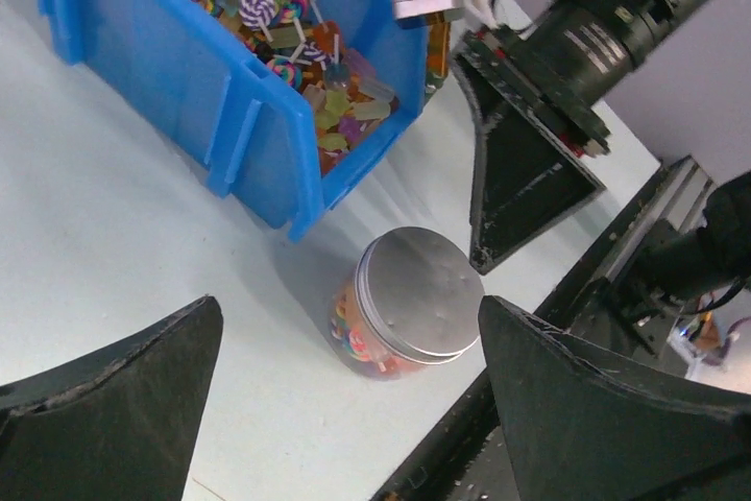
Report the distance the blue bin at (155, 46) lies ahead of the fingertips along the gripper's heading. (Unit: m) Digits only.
0.165

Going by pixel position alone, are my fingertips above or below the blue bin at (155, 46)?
below

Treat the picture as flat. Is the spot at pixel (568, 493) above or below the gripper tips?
below

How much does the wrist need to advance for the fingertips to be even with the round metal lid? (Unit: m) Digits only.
0.075

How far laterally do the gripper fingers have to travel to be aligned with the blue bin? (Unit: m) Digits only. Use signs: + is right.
-0.107

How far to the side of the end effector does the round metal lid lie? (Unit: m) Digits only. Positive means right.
0.042

